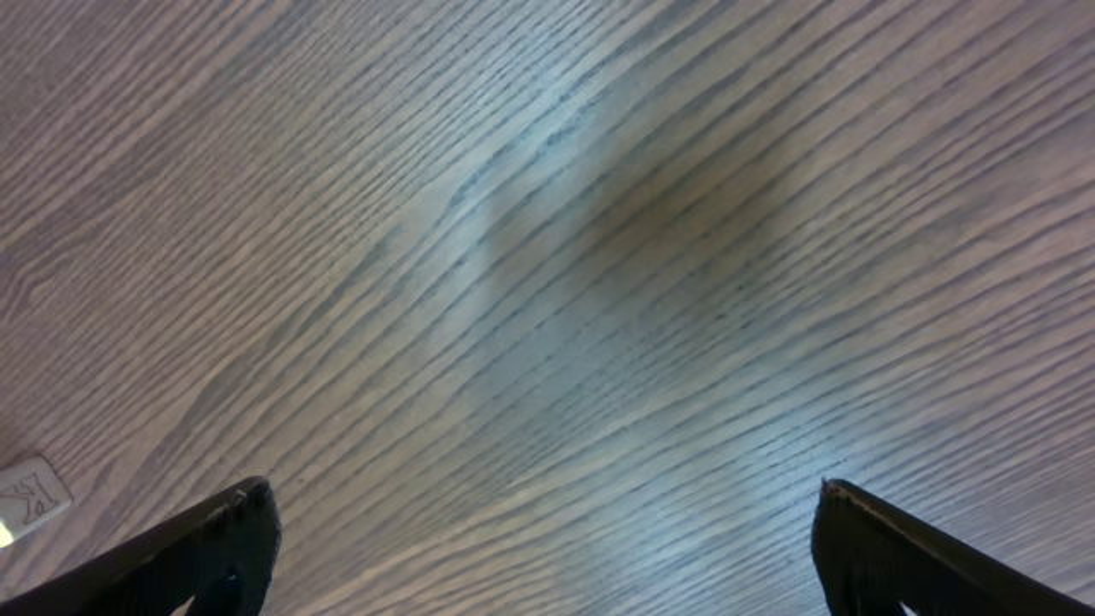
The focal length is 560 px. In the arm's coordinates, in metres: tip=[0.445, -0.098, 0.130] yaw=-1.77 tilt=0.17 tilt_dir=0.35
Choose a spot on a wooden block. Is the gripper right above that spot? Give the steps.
Wooden block: pixel (36, 498)
Where the gripper would land: (575, 299)
Error right in the picture ≈ -0.263 m
Error up in the picture ≈ -0.107 m
Picture right, in the arm's axes = (cos(yaw), sin(yaw)) = (cos(-1.77), sin(-1.77)) = (-0.198, -0.980)
Picture up, in the arm's axes = (-sin(yaw), cos(yaw)) = (0.980, -0.198)
Move = error right × picture right + error up × picture up = -0.263 × (-0.198, -0.980) + (-0.107) × (0.980, -0.198) = (-0.053, 0.279) m
Target = tip + move = (0.445, -0.098) + (-0.053, 0.279) = (0.392, 0.181) m
Length of the move = √((-0.053)² + 0.279²) = 0.284 m
Lined up (within 0.02 m)? 0.284 ≥ 0.02, so no
